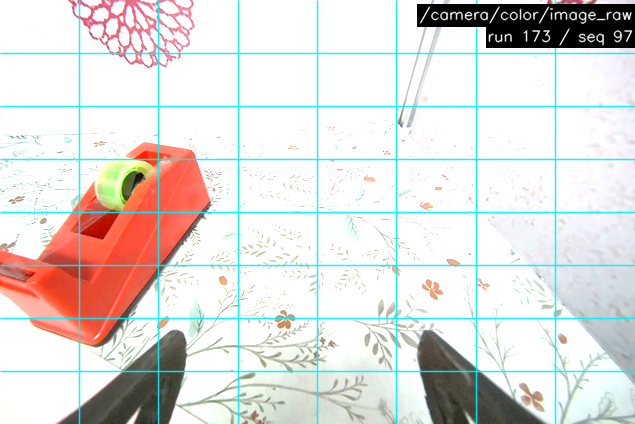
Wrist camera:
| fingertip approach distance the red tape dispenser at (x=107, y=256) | 7 centimetres |
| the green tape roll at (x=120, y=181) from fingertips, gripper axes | left by 14 centimetres, up by 2 centimetres and forward by 11 centimetres |
